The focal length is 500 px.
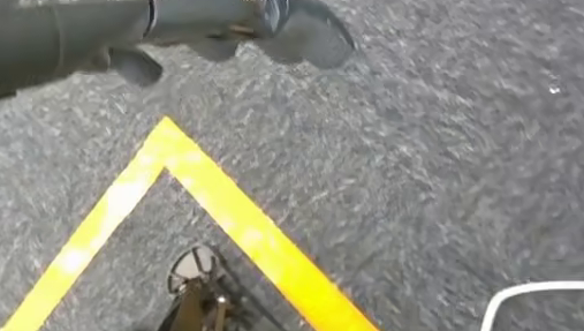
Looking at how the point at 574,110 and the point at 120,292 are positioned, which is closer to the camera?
the point at 574,110

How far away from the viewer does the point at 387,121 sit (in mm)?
730

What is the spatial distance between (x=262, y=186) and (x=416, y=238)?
243 millimetres

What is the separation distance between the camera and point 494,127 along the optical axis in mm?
679

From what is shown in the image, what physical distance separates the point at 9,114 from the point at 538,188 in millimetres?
1016

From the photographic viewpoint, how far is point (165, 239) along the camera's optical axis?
841 mm

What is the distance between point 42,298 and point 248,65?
62.0cm

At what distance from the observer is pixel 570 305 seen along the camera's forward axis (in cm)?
61.6

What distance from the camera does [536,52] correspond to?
677 millimetres

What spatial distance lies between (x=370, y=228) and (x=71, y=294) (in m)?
0.59

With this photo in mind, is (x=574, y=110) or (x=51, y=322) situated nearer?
(x=574, y=110)

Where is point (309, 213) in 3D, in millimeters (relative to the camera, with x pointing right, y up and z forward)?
(24, -73, 752)

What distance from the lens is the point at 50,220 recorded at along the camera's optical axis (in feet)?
3.14

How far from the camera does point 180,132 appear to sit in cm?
86.2

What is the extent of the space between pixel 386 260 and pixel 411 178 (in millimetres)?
117

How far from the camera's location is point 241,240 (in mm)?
786

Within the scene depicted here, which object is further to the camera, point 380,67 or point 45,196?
point 45,196

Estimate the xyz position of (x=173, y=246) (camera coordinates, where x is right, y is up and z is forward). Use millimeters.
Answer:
(-204, -139, 834)

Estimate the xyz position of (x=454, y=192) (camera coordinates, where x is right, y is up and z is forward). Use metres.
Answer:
(0.209, -0.036, 0.684)

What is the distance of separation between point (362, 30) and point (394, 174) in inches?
8.58

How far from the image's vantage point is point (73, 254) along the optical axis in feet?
3.02
